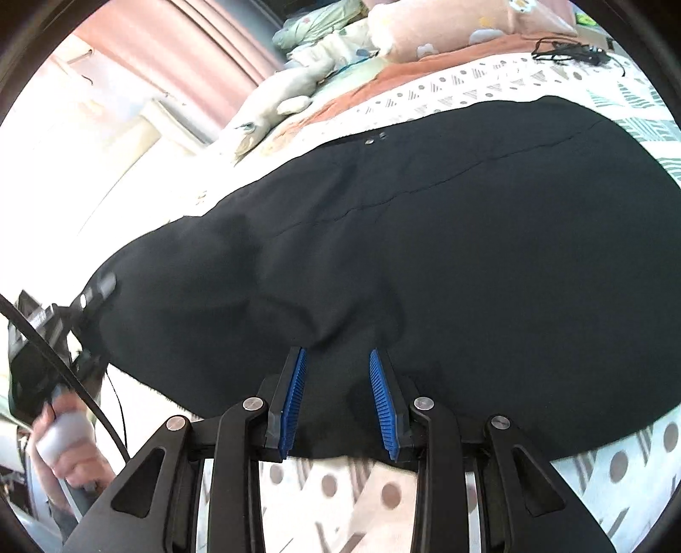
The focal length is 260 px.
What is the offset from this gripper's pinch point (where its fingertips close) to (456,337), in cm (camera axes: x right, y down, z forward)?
(6.3, -0.8, 0.4)

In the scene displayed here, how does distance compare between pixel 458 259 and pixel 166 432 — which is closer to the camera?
pixel 166 432

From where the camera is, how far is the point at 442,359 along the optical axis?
13.1cm

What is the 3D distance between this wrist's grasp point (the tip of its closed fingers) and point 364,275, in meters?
0.07

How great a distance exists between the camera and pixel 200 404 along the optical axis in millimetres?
160

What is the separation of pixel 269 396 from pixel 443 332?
0.10m

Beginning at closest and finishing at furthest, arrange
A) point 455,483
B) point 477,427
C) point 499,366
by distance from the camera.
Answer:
1. point 455,483
2. point 477,427
3. point 499,366

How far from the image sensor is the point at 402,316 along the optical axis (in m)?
0.16

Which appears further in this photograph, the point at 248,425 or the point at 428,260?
the point at 428,260

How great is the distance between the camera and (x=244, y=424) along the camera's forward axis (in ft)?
0.24

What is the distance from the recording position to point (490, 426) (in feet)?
0.22

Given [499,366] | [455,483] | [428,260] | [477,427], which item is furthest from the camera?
[428,260]

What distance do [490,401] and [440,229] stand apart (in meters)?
0.11

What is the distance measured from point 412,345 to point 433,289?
0.04m

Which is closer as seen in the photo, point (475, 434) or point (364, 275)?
point (475, 434)

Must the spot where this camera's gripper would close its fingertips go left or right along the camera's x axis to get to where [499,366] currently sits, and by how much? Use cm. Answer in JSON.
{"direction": "right", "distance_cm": 8.1}

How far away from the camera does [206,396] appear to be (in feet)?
0.53

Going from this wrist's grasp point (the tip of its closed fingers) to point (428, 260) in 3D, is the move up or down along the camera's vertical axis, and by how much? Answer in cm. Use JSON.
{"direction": "up", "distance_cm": 5.2}

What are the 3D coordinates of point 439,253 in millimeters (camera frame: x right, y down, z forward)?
(64, -21, 161)

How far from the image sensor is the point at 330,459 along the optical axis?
0.14m

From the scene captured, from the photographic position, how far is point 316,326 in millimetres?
176

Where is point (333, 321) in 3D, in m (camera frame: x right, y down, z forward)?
(-0.002, 0.023, 0.173)

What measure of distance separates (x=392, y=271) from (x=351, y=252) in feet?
0.12

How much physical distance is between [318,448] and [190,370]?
0.360 ft

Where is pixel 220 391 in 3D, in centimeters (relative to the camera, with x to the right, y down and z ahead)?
(-8.0, 7.3, 16.4)

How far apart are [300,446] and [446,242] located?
6.19 inches

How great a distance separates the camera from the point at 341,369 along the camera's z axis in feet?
0.52
